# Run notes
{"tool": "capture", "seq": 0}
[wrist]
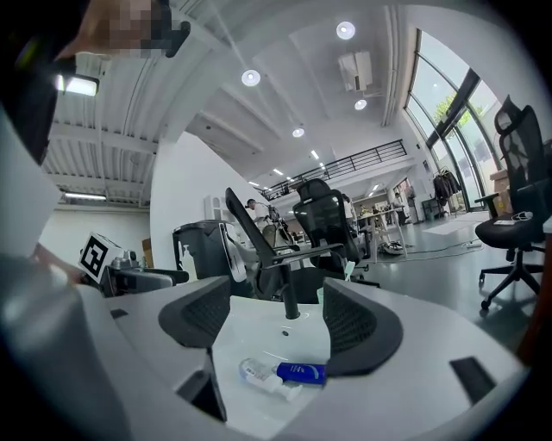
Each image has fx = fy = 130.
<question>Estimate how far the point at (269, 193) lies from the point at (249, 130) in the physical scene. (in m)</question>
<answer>Approx. 3.56 m.</answer>
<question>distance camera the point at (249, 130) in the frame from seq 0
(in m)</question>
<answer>Approx. 5.57 m.</answer>
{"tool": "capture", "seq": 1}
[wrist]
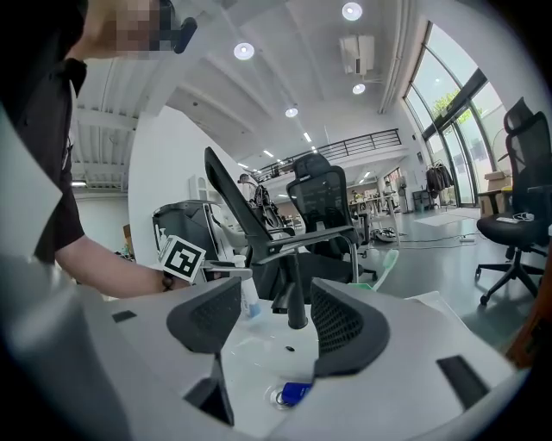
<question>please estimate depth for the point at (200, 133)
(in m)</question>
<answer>Approx. 2.69 m.</answer>
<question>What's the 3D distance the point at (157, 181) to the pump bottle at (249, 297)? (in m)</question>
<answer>Approx. 2.49 m.</answer>
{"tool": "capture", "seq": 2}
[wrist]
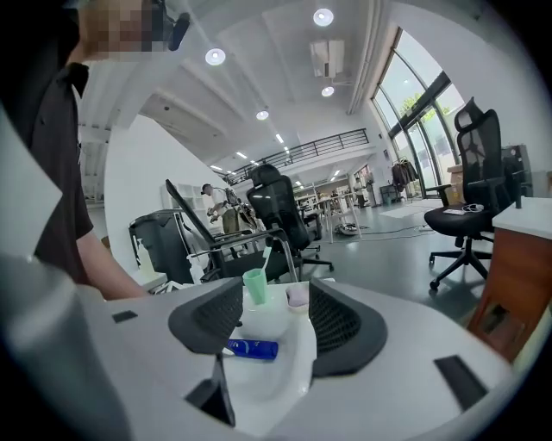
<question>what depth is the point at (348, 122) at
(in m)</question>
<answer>Approx. 4.69 m.</answer>
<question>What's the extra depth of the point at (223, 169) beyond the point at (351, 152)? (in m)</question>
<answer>Approx. 2.39 m.</answer>
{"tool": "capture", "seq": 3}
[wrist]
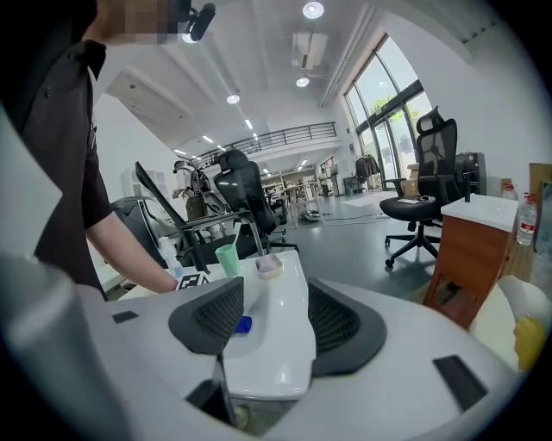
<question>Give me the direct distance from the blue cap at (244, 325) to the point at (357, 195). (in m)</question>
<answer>Approx. 5.16 m.</answer>
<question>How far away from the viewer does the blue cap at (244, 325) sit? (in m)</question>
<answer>Approx. 0.20 m.</answer>
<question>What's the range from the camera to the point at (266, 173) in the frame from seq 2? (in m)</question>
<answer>Approx. 1.03 m.</answer>
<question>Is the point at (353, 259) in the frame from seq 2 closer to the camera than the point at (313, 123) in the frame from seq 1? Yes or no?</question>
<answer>Yes.</answer>
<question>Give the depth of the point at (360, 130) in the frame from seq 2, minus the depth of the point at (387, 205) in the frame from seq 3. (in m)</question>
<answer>3.69 m.</answer>
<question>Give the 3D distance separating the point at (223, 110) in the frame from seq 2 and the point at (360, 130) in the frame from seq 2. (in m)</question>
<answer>Approx. 6.17 m.</answer>
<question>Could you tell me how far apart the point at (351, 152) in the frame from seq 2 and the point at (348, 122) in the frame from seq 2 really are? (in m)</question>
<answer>Approx. 1.57 m.</answer>
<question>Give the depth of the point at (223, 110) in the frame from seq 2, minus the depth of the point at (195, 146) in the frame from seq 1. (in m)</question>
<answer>2.12 m.</answer>
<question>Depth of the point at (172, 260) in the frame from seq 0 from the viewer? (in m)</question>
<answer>Approx. 1.26 m.</answer>
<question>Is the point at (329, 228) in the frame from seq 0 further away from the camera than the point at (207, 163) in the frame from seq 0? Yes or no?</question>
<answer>No.</answer>
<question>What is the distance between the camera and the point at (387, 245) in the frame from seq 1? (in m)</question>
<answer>Approx. 1.62 m.</answer>
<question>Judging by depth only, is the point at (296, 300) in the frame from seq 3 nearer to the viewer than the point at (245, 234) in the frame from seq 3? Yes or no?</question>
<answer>Yes.</answer>
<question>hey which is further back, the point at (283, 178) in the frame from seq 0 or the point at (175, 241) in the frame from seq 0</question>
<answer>The point at (283, 178) in the frame from seq 0.</answer>
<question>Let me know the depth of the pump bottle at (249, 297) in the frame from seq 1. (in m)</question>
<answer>Approx. 0.29 m.</answer>
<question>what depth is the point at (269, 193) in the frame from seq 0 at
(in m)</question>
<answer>Approx. 7.57 m.</answer>
